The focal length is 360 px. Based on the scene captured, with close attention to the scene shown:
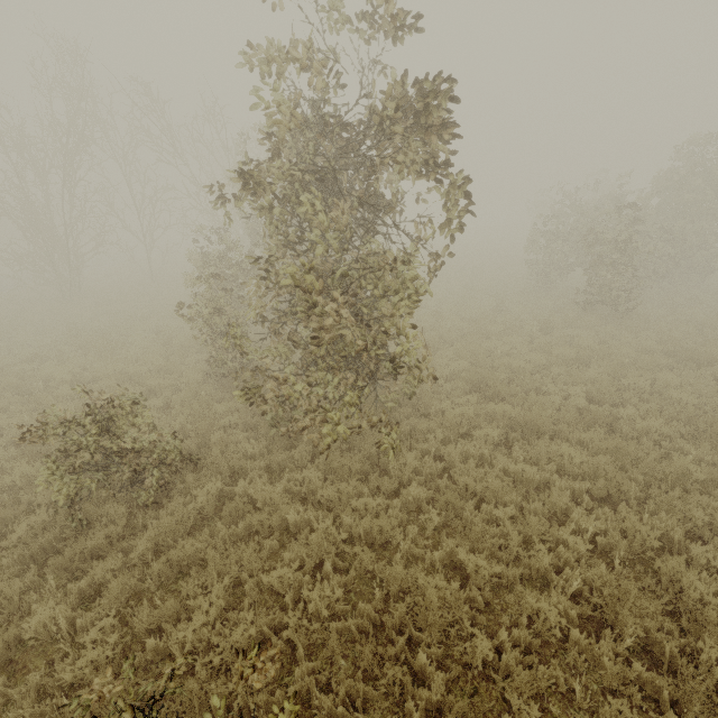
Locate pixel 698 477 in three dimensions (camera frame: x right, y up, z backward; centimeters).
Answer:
(591, -206, -625)

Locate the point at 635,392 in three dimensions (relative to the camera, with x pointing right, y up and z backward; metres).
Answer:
(7.28, -0.87, -9.45)

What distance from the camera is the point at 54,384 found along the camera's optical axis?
412 inches

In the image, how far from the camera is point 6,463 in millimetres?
7492

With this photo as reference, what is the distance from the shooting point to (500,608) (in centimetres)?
480

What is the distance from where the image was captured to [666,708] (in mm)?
3732

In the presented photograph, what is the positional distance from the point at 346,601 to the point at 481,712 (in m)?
1.90

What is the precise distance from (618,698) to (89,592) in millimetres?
6774

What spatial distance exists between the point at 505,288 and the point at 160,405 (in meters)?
17.3

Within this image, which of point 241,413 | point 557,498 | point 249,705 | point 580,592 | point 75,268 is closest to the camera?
point 249,705

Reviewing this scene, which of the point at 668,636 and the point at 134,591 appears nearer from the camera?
the point at 668,636

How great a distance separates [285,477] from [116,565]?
272 cm

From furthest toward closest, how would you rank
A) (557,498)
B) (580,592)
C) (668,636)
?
(557,498)
(580,592)
(668,636)

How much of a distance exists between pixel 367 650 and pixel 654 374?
10656 millimetres

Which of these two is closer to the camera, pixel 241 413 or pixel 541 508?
pixel 541 508

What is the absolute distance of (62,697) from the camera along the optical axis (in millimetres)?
4043

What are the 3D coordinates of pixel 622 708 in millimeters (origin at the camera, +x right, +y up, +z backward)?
(2602, -3456, -3551)

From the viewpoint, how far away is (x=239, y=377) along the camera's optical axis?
9938 mm

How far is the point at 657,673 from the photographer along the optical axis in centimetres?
410

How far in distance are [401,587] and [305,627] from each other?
136 centimetres

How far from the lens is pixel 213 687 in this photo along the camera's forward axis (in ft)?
12.2

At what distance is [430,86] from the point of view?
13.1 feet
